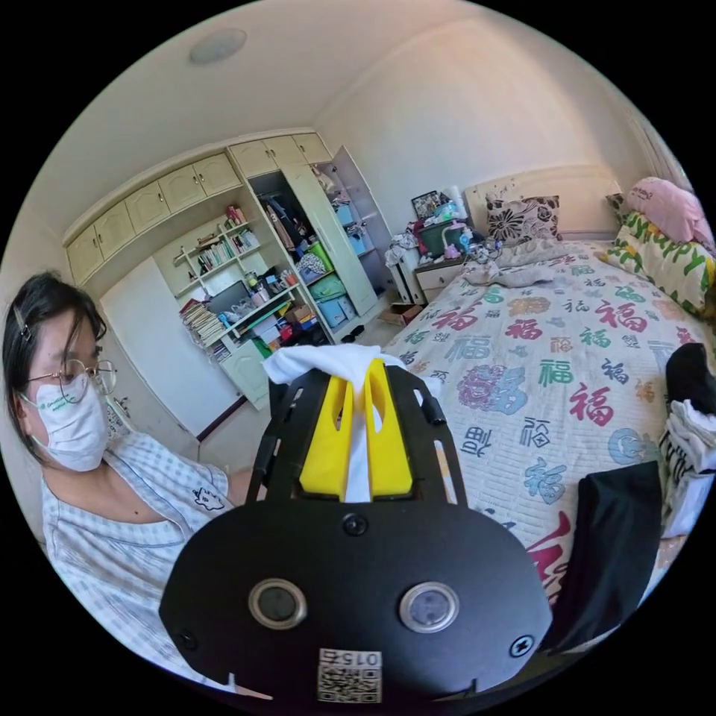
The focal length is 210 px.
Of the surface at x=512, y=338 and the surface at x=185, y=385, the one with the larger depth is the surface at x=185, y=385.
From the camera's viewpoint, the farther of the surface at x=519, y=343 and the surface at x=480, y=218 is the surface at x=480, y=218.
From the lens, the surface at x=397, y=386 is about 0.095 metres away.
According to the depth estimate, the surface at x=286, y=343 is 2.436 metres from the camera.
